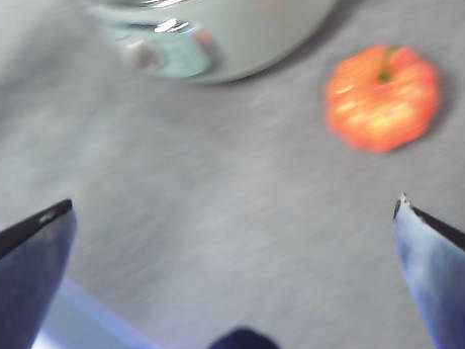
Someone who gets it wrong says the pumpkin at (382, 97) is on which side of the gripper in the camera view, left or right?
left

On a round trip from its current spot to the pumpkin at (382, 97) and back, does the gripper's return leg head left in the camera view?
yes

